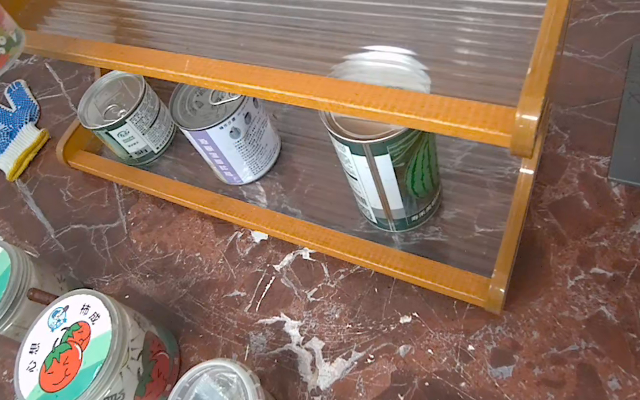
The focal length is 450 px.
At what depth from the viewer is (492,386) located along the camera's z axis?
0.322 meters

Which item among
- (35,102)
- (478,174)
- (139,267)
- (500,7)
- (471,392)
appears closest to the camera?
(500,7)

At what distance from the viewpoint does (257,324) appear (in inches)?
15.64

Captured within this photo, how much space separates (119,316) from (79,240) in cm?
19.7

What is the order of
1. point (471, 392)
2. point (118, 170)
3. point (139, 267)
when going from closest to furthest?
point (471, 392), point (139, 267), point (118, 170)

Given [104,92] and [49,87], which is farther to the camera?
[49,87]

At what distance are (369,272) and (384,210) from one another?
0.064 m

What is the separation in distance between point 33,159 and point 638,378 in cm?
66.3

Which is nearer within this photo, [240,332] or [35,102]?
[240,332]

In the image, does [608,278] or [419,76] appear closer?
[419,76]

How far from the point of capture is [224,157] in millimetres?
418

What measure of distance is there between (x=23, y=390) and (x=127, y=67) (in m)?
0.229

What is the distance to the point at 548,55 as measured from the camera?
0.732 feet

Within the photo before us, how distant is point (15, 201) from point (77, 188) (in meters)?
0.087

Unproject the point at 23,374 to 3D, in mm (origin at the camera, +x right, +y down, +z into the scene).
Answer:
(-212, 116, 338)

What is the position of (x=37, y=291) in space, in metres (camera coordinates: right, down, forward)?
(-0.242, 0.073, 0.403)

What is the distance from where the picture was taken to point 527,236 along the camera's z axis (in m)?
0.362

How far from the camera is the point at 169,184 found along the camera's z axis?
470mm

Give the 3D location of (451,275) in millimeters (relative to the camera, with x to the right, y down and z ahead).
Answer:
(100, 53, 342)

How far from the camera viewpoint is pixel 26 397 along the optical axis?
328mm

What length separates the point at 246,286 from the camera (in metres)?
0.417

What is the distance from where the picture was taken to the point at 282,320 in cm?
39.2

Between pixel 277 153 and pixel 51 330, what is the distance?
0.756ft
